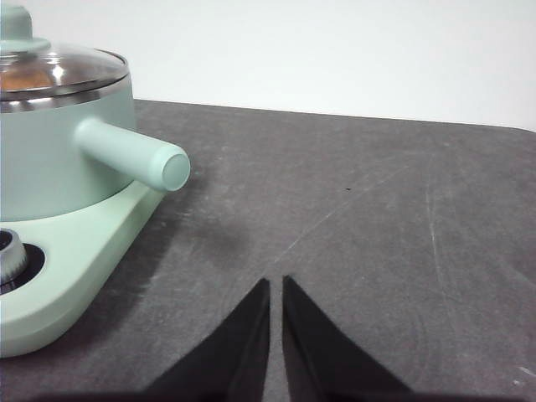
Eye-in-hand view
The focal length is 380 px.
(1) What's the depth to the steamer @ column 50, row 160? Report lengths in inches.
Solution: It's 10.3 in away.
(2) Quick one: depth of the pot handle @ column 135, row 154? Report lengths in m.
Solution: That's 0.239 m.
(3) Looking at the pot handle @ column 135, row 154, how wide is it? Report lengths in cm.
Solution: 2.8 cm or so.
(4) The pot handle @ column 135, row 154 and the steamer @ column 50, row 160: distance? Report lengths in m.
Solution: Just about 0.070 m.
